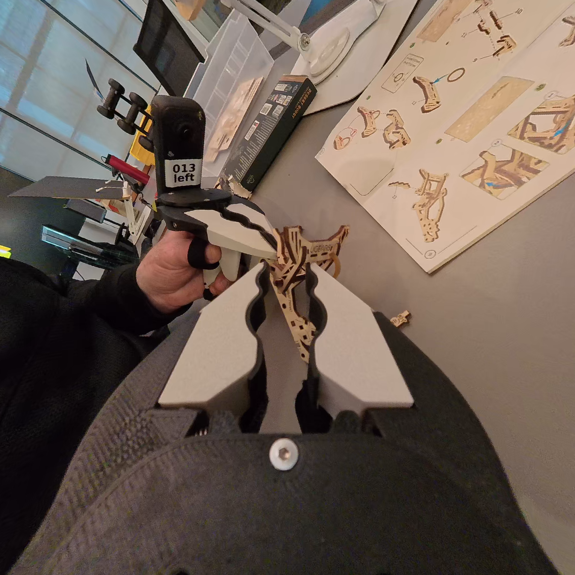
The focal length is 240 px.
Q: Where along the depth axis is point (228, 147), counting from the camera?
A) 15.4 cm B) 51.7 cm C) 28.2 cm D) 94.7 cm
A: B
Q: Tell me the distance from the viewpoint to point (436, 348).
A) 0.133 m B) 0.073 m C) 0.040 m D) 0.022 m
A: A
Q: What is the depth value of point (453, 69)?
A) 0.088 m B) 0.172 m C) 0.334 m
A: B
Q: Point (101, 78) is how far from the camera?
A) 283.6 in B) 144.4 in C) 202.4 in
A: B
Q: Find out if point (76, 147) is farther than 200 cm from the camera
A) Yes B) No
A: A
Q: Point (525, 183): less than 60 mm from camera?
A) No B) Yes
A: A
